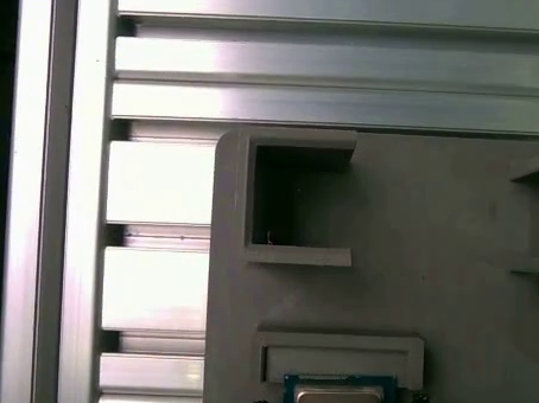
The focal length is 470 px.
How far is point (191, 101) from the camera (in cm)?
17.8
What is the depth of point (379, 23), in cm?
17.9
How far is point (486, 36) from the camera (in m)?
0.180
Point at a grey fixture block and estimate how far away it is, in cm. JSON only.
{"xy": [289, 160], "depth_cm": 15.4}
